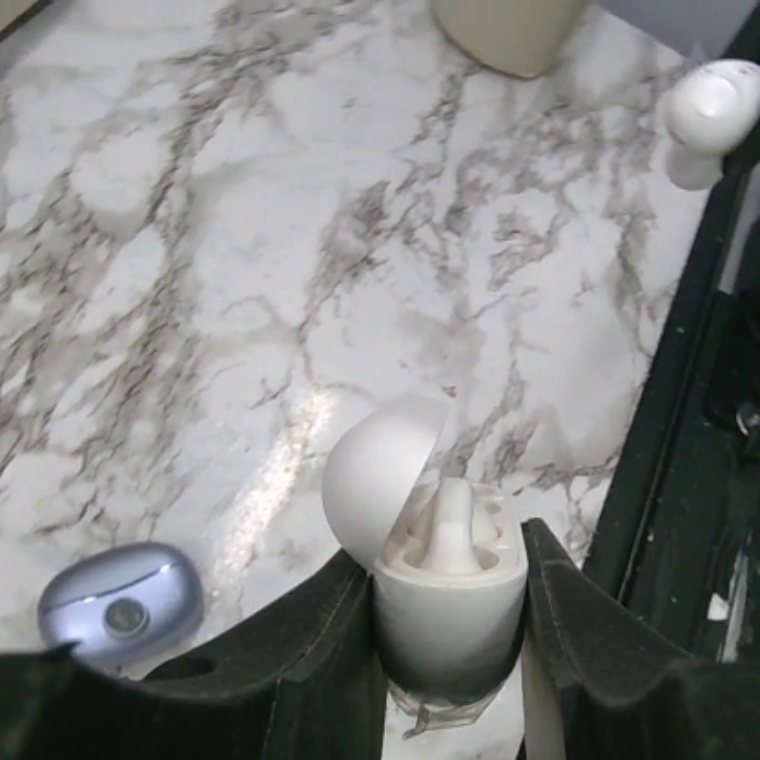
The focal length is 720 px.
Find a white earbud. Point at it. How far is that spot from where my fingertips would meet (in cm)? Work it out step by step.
Where the fingertips would meet: pixel (457, 536), depth ≈ 14.9 cm
White earbud: pixel (711, 110), depth ≈ 13.0 cm
Forward = object depth - fingertip depth = 13.0 - 14.9 = -1.9 cm
Right of the fingertips ≈ 4.7 cm
Down from the fingertips ≈ -8.0 cm
Distance = sqrt(forward^2 + right^2 + down^2) = sqrt((-1.9)^2 + 4.7^2 + (-8.0)^2) = 9.5 cm
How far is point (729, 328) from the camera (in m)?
0.498
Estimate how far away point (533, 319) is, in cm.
45.3
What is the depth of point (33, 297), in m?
0.361
